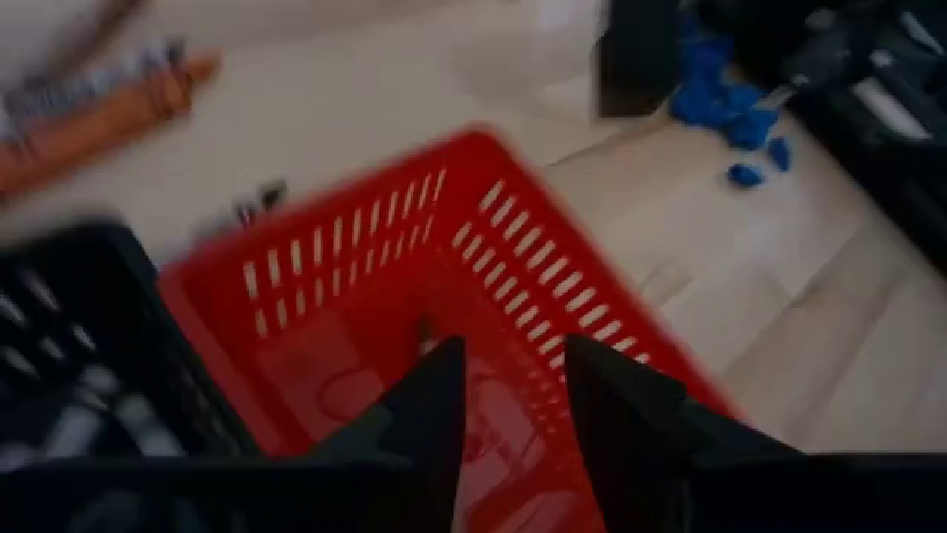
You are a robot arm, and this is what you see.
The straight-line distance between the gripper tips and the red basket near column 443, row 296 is 3.4 inches.
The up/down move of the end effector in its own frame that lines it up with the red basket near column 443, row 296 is 0.8 inches down.
